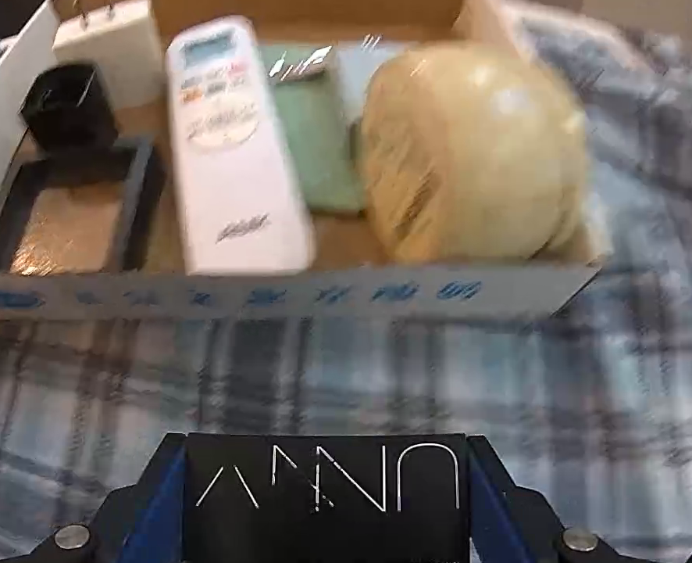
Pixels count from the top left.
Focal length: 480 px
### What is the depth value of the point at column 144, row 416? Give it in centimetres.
Around 13.6 centimeters.

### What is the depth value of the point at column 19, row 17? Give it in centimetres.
Around 92.7 centimeters.

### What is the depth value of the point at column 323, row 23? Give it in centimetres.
Around 23.3 centimeters.

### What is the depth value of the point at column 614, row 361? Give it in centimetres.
Around 14.5 centimeters.

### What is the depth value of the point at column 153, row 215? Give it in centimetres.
Around 16.9 centimeters.

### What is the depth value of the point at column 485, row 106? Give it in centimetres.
Around 11.0 centimeters.

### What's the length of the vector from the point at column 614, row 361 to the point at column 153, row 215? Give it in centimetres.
The distance is about 17.4 centimeters.

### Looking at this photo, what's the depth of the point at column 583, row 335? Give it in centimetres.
Roughly 15.2 centimeters.

